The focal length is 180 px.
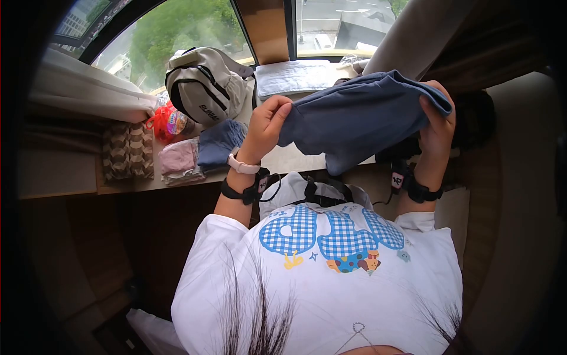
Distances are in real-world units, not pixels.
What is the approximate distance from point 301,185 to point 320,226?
240 mm

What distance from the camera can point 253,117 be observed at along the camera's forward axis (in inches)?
10.34

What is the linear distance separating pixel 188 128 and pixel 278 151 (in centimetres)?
51.2

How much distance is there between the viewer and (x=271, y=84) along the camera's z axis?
0.800m

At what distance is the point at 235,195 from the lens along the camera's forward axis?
1.031 feet

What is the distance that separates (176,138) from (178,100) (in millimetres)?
272

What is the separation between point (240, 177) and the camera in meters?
0.300

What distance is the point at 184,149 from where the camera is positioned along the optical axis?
79.0 cm

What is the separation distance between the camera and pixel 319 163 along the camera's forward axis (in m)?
0.857

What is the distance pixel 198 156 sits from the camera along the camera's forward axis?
2.656ft

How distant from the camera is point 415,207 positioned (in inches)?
11.05

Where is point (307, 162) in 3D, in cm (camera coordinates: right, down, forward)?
(6.4, -6.3, 87.3)

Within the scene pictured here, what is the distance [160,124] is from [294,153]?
0.800 m

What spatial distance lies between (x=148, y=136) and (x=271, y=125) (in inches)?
42.31

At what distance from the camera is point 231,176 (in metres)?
0.304

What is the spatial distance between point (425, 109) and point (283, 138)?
32.3cm

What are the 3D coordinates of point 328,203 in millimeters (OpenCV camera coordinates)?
(76, 62, 395)

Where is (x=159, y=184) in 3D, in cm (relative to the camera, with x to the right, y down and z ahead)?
(-81.7, 5.5, 87.2)
